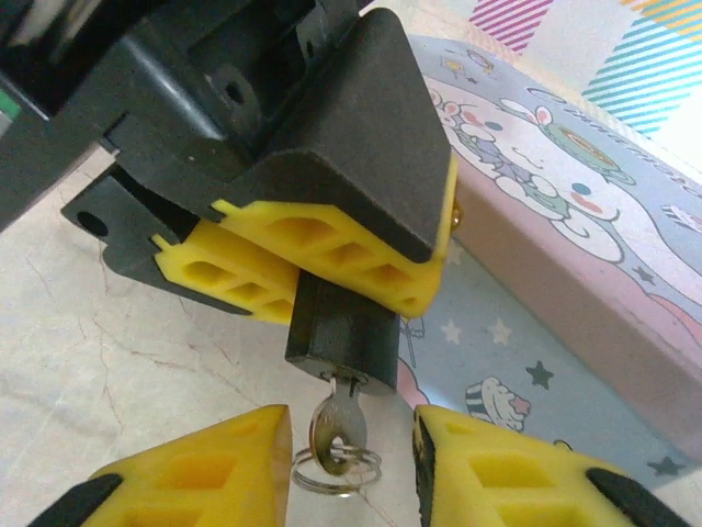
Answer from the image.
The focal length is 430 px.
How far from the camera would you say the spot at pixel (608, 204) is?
4.9 in
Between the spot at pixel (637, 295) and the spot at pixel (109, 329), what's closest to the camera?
the spot at pixel (637, 295)
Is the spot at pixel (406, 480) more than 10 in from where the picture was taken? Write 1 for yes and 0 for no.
0
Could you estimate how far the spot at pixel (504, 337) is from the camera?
4.5 in
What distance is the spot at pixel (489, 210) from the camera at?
4.3 in
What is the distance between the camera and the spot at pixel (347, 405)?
3.8 in
